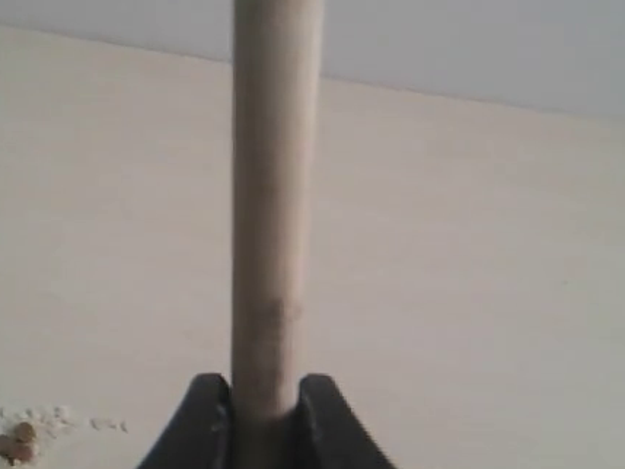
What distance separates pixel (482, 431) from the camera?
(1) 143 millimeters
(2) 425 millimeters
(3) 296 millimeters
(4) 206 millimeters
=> (3) 296 millimeters
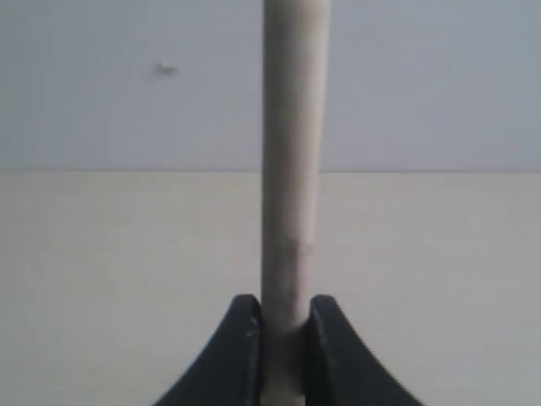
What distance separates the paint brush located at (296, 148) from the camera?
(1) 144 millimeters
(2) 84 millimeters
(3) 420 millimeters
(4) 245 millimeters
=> (2) 84 millimeters
